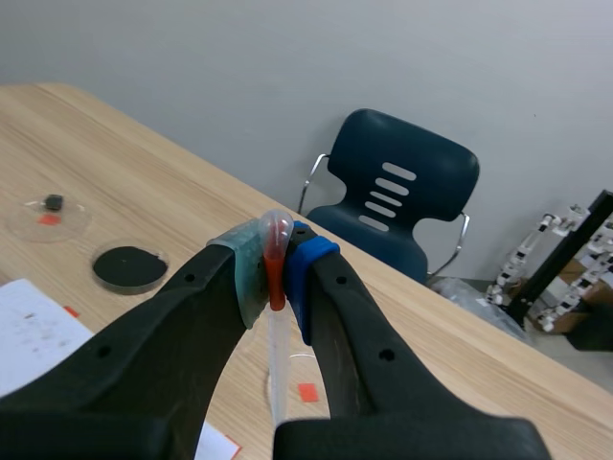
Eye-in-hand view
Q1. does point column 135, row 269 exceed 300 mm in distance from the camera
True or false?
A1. true

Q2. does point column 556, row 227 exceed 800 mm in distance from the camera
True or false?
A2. true

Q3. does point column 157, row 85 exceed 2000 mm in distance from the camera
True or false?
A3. false

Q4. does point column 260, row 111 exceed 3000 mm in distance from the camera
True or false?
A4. false

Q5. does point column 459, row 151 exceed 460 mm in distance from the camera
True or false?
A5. true

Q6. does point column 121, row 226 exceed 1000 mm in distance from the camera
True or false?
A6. false

